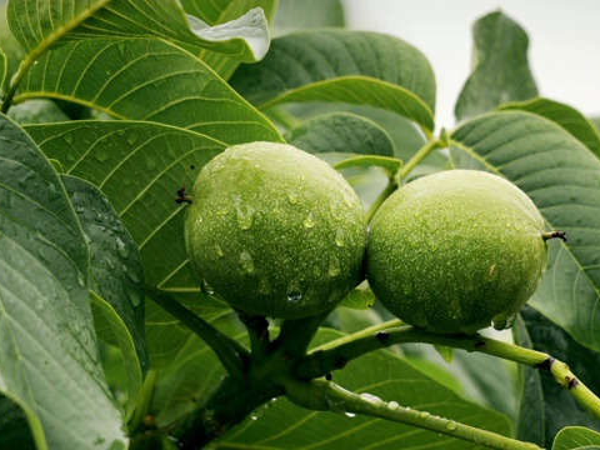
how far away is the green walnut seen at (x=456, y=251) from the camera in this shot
397 mm from the camera.
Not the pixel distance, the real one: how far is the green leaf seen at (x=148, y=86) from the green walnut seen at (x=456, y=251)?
Just about 107 mm.
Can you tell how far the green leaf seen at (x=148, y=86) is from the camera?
It's about 441 mm away.
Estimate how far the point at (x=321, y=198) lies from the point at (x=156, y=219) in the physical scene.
It's about 58 mm.
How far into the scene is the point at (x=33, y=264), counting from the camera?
Maybe 353 mm.
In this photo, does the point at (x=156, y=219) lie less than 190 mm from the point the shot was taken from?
No.
